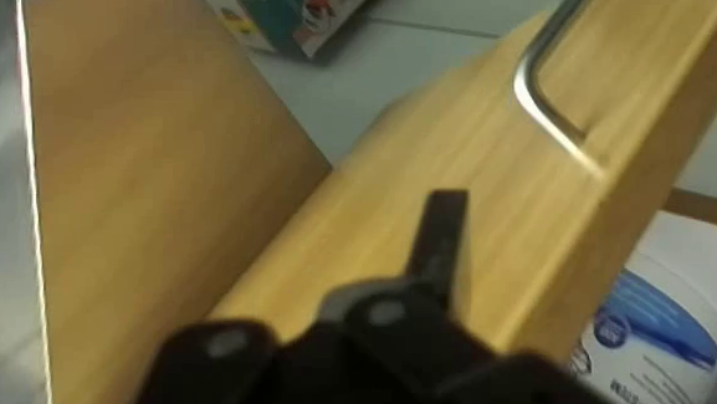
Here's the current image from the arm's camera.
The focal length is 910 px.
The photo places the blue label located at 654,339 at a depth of fifty-six centimetres.
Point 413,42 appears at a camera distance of one hundred forty-two centimetres.
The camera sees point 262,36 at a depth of one hundred forty-eight centimetres.
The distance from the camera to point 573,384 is nine centimetres.
